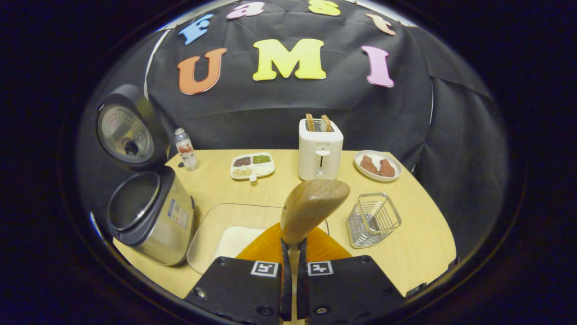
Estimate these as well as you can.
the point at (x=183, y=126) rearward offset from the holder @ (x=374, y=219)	39 cm
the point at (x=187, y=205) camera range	28 cm
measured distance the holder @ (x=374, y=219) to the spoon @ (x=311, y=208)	30 cm
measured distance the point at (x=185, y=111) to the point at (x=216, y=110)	22 cm
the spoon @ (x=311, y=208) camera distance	8 cm
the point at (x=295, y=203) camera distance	8 cm
